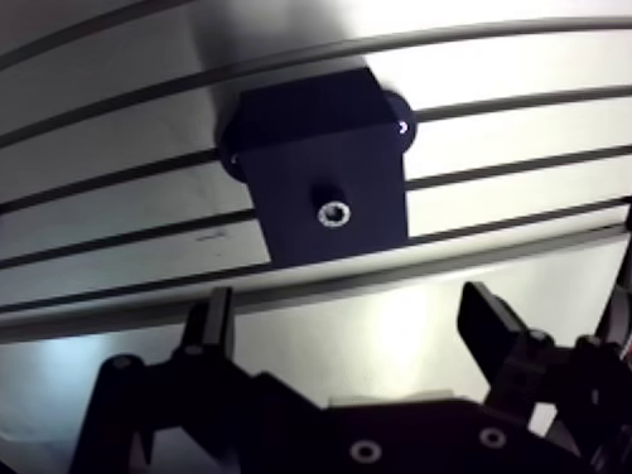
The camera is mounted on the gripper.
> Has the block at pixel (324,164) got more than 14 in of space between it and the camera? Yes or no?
no
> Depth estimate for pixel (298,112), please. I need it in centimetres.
approximately 23.1 cm
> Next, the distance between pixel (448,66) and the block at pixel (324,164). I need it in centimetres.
approximately 10.9 cm
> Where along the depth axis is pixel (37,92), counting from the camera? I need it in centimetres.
approximately 24.6 cm
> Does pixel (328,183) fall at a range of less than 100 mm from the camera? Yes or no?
no
